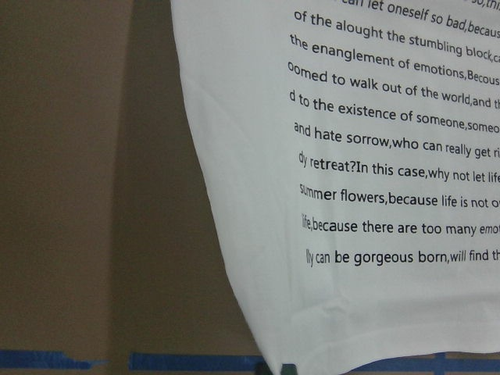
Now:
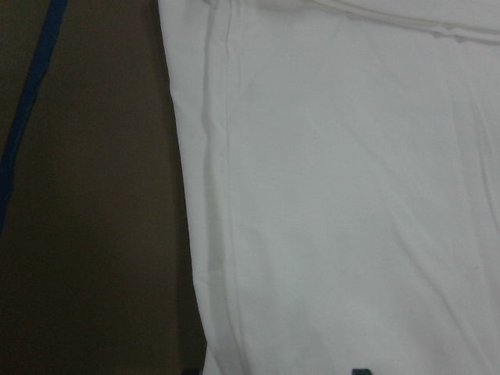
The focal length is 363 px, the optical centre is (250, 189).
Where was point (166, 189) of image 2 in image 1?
out of view
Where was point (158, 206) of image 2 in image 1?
out of view
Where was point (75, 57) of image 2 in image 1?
out of view
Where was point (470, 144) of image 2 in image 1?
out of view
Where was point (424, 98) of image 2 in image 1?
out of view
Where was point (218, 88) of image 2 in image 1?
out of view
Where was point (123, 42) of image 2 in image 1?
out of view
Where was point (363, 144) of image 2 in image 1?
out of view
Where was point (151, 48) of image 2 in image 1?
out of view
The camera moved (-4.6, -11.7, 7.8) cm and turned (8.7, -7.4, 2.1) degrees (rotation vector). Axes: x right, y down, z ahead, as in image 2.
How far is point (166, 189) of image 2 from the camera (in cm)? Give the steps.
In image 1: out of view, so can't triangulate
Estimated depth ≈ 19.5 cm
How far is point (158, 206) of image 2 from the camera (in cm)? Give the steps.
In image 1: out of view, so can't triangulate
Estimated depth ≈ 19.2 cm
